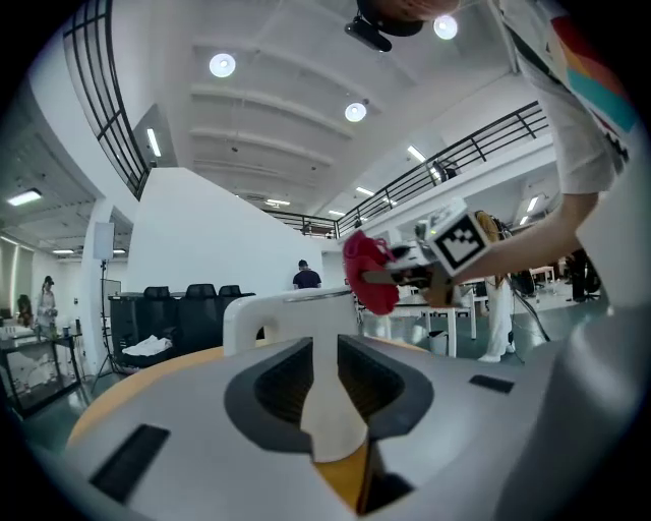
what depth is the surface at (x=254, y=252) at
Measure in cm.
300.3 cm

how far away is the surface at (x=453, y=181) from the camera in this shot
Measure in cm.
248.8 cm

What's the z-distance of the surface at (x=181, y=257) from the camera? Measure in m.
2.160 m

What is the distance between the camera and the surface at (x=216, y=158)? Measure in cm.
480.8 cm

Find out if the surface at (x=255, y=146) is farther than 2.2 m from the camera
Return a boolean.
true

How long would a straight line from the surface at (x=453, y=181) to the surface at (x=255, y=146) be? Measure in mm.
6460 mm

